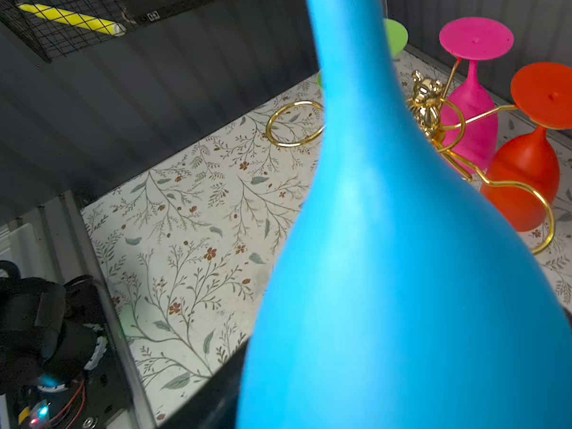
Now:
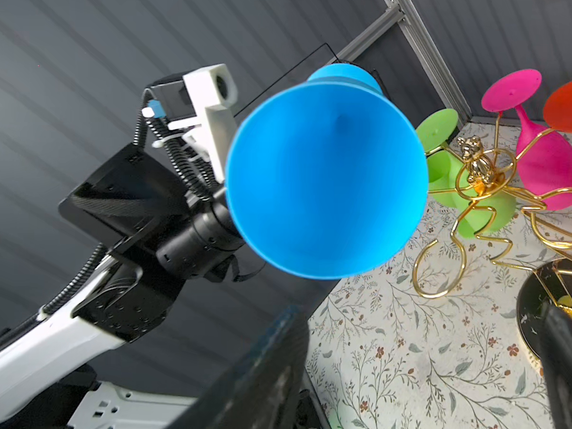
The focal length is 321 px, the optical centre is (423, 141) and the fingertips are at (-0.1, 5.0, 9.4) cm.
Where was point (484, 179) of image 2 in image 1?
[426, 132]
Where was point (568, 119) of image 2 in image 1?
[535, 105]
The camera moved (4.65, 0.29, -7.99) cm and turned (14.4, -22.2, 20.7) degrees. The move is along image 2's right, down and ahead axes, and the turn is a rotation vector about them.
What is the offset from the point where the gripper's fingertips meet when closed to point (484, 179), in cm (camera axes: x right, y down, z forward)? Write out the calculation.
Same point in image 1: (426, 132)
Lens distortion: small
With the camera's turn undone = (426, 132) rotated by (-14.4, 22.2, -20.7) degrees = (569, 191)
Disparity in x = 569 − 484 = 85 px
Pixels from centre = 569 − 423 = 146 px
Depth = (focal length × move right − pixels from centre × move ahead) / disparity = (321 × 4.65 − 146 × (-7.99)) / 85 = (1492.65 − (-1166.54)) / 85 = 2659.19 / 85 = 31.3 cm
Right of the camera ≈ 5.9 cm
Down from the camera ≈ 3.4 cm
From the fingertips = (right, down, depth) − fingertips = (5.9, 3.4, 31.3) − (-0.1, 5.0, 9.4) = (6.0, -1.6, 21.9) cm
Between the fingers? no
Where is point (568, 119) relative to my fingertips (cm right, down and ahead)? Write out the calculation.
Same point in image 1: (535, 105)
Lens distortion: small
With the camera's turn undone = (535, 105) rotated by (-14.4, 22.2, -20.7) degrees = (689, 114)
Disparity in x = 689 − 568 = 121 px
Pixels from centre = 689 − 423 = 266 px
Depth = (focal length × move right − pixels from centre × move ahead) / disparity = (321 × 4.65 − 266 × (-7.99)) / 121 = (1492.65 − (-2125.34)) / 121 = 3617.99 / 121 = 29.9 cm
Right of the camera = (x − centre x) × depth / focal length = (568 − 423) × 29.9 / 321 = 13.5 cm
Down from the camera = (y − centre y) × depth / focal length = (119 − 141) × 29.9 / 321 = -2.0 cm
From the fingertips = (right, down, depth) − fingertips = (13.5, -2.0, 29.9) − (-0.1, 5.0, 9.4) = (13.6, -7.0, 20.5) cm
Between the fingers? no
